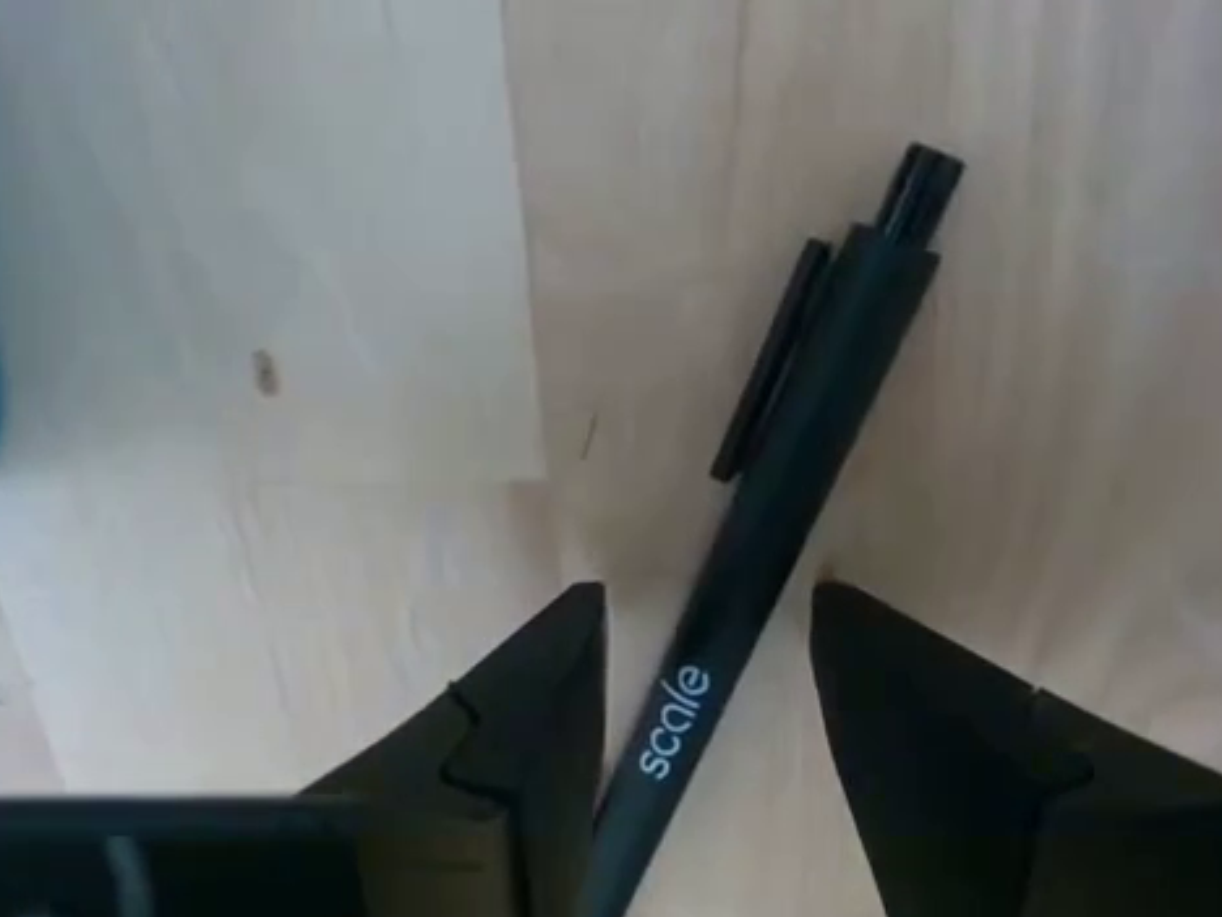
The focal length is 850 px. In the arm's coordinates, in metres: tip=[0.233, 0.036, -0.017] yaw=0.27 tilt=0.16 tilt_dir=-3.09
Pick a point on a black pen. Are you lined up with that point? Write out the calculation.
Black pen: pixel (779, 497)
Going straight down, the gripper lands at: (719, 624)
Gap right in the image: about 0.007 m
Gap up in the image: about 0.019 m
Image right, in the arm's axes = (cos(yaw), sin(yaw)) = (cos(0.27), sin(0.27)) = (0.964, 0.267)
Image up, in the arm's axes = (-sin(yaw), cos(yaw)) = (-0.267, 0.964)
Move = gap right * image right + gap up * image up = 0.007 * (0.964, 0.267) + 0.019 * (-0.267, 0.964) = (0.002, 0.020) m
New position = tip + move = (0.233, 0.036) + (0.002, 0.020) = (0.235, 0.056) m
Distance to move = sqrt(0.002^2 + 0.020^2) = 0.02010 m
Lined up (within 0.02 m)? 0.02010 >= 0.02, so no
